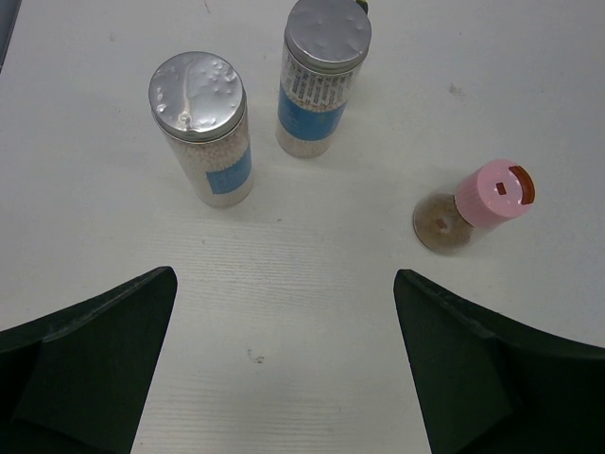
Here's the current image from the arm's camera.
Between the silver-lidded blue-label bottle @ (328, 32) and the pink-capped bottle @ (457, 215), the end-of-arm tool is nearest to the silver-lidded blue-label bottle.
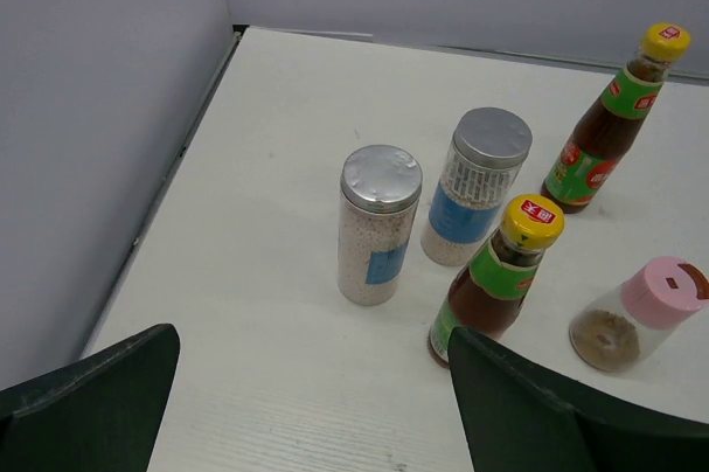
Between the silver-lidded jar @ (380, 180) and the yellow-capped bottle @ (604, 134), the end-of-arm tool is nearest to the silver-lidded jar.
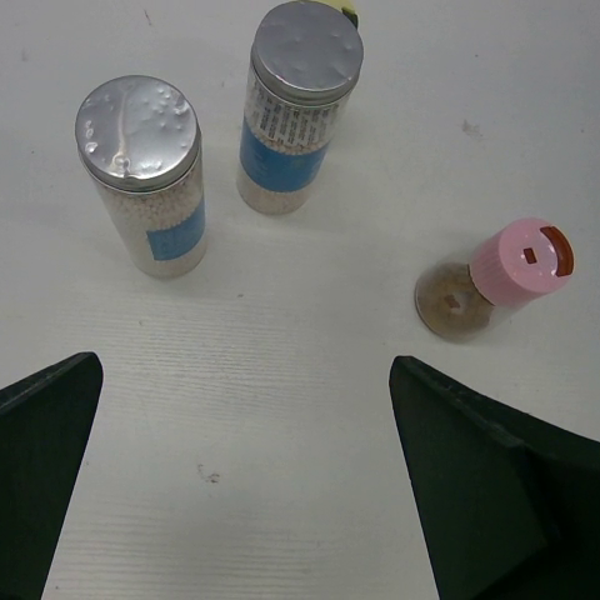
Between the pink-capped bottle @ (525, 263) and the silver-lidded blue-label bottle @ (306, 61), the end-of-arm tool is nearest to the silver-lidded blue-label bottle.
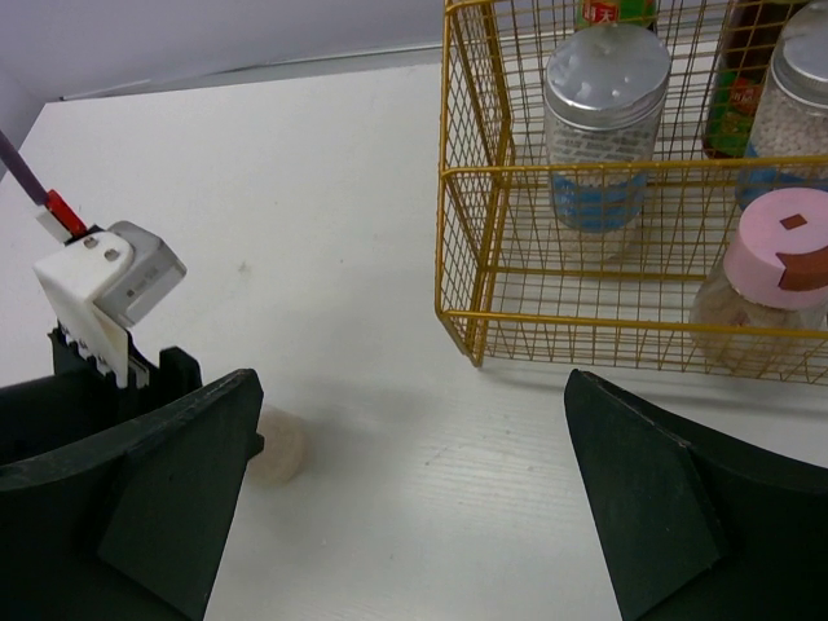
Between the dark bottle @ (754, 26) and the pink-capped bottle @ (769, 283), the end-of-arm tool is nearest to the pink-capped bottle.
